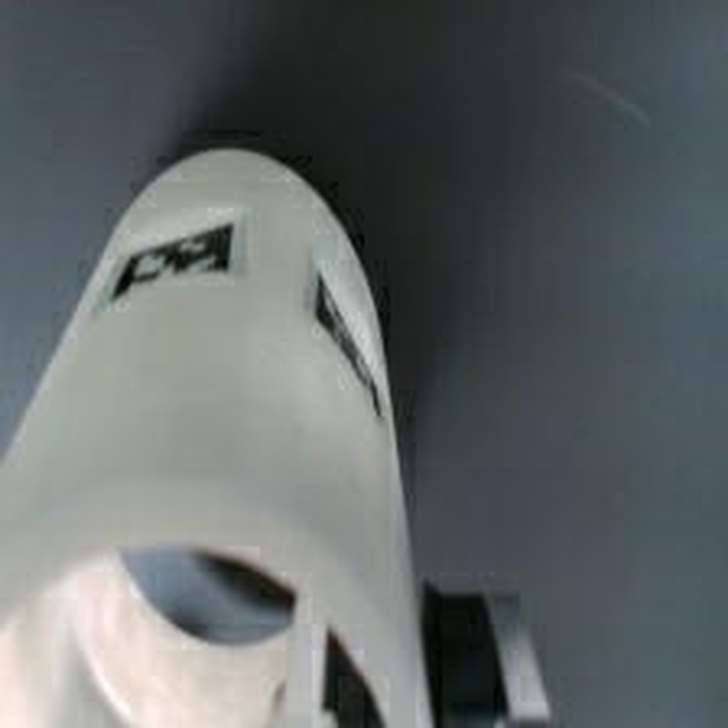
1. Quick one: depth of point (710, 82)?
about 0.146 metres
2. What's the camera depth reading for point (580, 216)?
about 0.151 metres
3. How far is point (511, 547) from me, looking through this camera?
about 0.164 metres
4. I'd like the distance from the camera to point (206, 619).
about 0.165 metres
